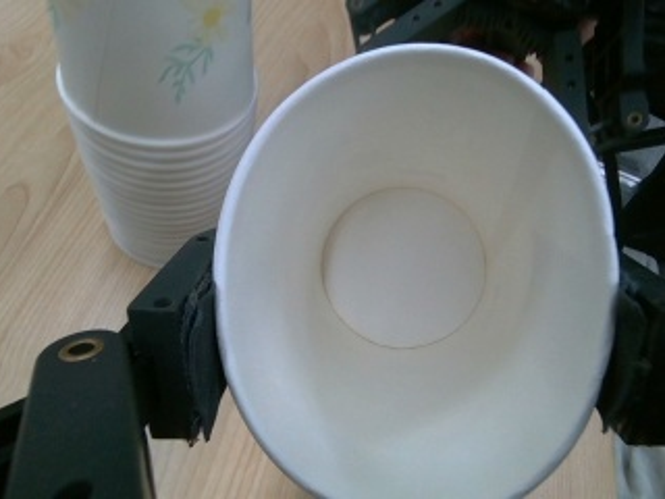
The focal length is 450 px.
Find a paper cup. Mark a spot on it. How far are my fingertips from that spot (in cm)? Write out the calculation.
Where the fingertips would meet: at (385, 257), depth ~ 11.2 cm
Paper cup: at (412, 281), depth ~ 14.0 cm
Forward = object depth - fingertip depth = 14.0 - 11.2 = 2.8 cm
Right of the fingertips ~ 1.1 cm
Down from the fingertips ~ 0.8 cm
Total distance = sqrt(forward**2 + right**2 + down**2) = sqrt(2.8**2 + 1.1**2 + 0.8**2) = 3.1 cm
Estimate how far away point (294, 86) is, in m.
0.326
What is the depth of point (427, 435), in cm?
9.3
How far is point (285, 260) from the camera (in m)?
0.107
